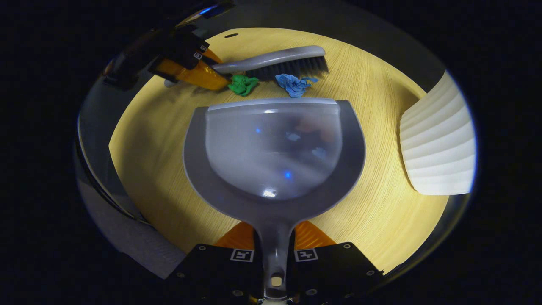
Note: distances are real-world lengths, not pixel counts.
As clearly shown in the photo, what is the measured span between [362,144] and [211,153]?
0.653ft

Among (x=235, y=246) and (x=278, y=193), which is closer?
(x=235, y=246)

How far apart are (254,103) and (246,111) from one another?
17 mm

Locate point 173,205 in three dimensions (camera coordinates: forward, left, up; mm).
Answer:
(200, 195, -112)

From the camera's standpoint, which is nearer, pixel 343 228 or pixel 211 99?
pixel 343 228

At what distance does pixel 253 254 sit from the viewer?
6.7 centimetres

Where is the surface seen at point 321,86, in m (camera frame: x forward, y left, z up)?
(0.226, -0.100, 0.158)

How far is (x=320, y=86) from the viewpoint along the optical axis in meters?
0.226

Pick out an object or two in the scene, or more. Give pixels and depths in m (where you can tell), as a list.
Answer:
- dustpan (275,148): 0.181 m
- green scrap (243,83)
- broom (279,61)
- blue scrap (294,83)

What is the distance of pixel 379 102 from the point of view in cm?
21.2

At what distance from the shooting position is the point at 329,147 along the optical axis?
0.175 metres

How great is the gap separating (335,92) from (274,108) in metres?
0.148

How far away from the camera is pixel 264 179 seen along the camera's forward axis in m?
0.172

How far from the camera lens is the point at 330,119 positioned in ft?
0.575

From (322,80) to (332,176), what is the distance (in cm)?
22.1

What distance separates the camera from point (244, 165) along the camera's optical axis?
177mm

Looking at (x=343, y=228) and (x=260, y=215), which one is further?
(x=343, y=228)

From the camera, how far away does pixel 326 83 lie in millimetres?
227
